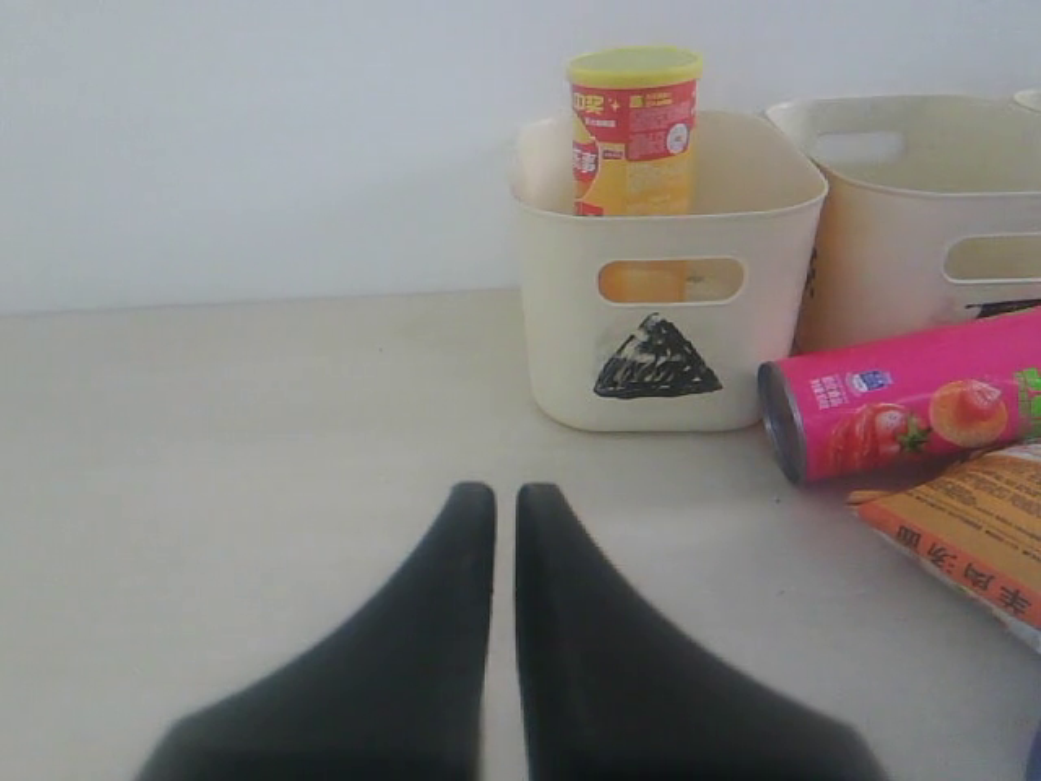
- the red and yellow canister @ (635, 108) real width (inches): 2.4
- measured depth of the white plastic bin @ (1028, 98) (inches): 23.9
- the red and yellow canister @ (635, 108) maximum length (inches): 3.5
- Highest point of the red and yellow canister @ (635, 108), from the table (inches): 8.4
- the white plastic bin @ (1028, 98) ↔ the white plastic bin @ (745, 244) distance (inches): 14.0
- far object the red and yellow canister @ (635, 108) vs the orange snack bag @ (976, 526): red and yellow canister
